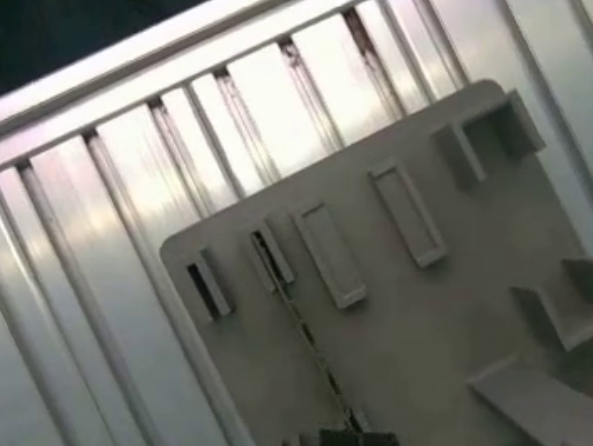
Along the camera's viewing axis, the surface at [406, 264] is thirty-six centimetres out.
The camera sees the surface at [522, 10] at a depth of thirty-seven centimetres.
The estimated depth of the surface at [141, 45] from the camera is thirty-seven centimetres.
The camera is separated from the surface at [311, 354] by thirty-five centimetres.
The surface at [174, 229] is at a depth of thirty-six centimetres.
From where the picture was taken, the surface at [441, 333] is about thirty-six centimetres away.
